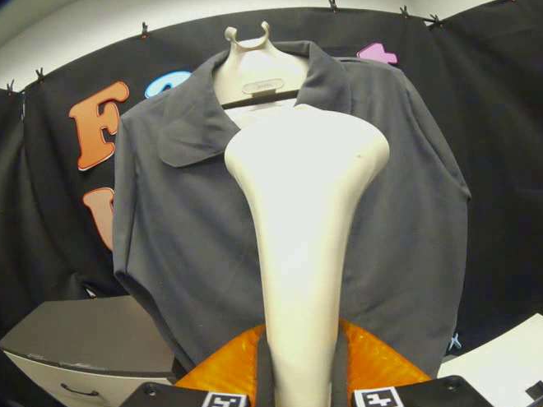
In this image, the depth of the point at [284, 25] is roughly 0.81 m.
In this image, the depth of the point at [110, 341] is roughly 0.38 m.
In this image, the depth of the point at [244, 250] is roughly 0.28 m.
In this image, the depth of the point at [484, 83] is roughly 0.71 m.
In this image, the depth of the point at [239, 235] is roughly 0.28 m.
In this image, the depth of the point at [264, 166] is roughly 0.14 m.
